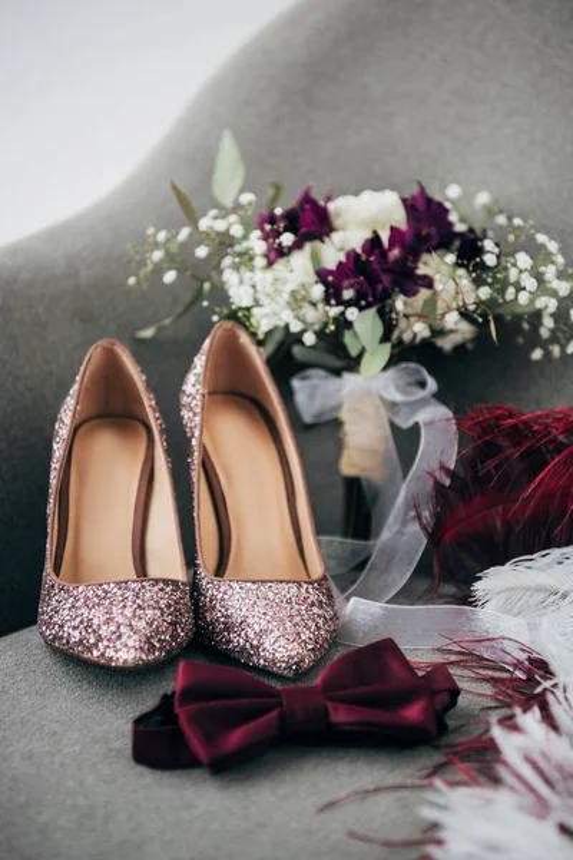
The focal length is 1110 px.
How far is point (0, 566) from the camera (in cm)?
64.5
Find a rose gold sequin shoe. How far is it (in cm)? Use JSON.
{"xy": [252, 513], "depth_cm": 67.3}
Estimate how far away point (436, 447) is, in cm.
66.6
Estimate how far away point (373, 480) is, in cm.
68.7
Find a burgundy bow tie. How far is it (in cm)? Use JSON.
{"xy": [302, 714], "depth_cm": 47.2}
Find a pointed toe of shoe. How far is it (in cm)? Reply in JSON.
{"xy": [116, 619], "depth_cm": 53.2}
